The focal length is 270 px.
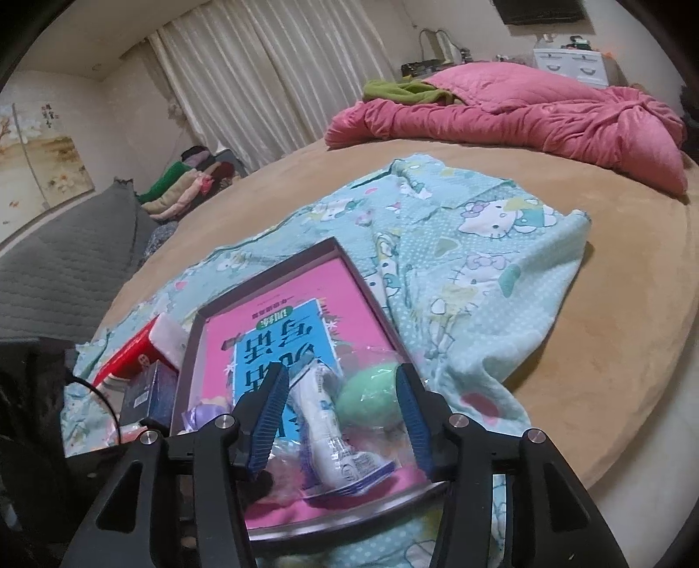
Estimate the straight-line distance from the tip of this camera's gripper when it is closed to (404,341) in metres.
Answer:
0.07

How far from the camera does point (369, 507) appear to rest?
0.417ft

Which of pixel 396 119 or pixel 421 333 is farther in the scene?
pixel 396 119

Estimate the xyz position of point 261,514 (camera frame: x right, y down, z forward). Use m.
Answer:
(-0.059, 0.154, 0.140)

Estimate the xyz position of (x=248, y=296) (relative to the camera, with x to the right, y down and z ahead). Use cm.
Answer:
(-13.0, -0.4, 34.8)

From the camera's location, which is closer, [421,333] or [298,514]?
[298,514]

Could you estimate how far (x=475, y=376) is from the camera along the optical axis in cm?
13.8

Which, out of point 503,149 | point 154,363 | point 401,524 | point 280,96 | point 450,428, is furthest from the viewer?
point 280,96

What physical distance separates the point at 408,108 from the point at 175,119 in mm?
2531

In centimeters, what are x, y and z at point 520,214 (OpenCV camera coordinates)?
(20.7, -10.0, 25.9)

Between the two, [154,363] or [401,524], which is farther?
[154,363]

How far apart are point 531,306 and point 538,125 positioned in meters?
0.45

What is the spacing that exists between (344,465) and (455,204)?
0.33m

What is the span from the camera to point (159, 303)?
51.7cm

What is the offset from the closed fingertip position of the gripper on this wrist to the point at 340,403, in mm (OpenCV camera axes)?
(-4, 28, 30)

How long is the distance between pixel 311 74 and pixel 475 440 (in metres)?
3.04

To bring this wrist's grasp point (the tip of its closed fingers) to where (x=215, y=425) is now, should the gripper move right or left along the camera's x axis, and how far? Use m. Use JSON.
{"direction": "left", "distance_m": 0.042}

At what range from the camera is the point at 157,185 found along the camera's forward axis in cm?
147.2

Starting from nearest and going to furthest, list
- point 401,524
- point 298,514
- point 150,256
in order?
point 401,524 → point 298,514 → point 150,256

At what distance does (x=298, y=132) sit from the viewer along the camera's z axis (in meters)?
2.33

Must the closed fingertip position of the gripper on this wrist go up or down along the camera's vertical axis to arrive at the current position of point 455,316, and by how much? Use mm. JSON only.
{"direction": "up", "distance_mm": 22}

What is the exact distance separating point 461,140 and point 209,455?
2.348 ft

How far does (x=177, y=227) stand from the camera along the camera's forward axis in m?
1.34

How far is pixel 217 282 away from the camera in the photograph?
1.558ft

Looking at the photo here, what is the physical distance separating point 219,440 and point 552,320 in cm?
21.5

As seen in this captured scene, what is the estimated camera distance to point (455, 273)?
242mm

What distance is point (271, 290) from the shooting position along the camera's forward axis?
1.138 ft
